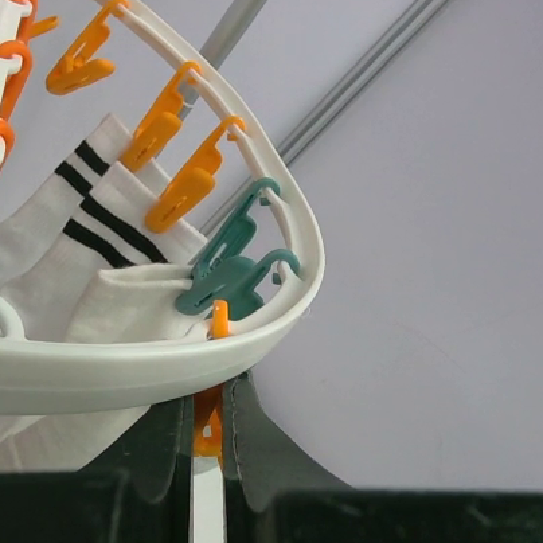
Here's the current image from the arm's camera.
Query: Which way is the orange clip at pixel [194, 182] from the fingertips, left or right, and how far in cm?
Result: Left by 0.8 centimetres.
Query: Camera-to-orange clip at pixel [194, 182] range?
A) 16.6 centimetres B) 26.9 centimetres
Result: B) 26.9 centimetres
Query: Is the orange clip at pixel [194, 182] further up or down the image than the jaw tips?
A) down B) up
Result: B) up
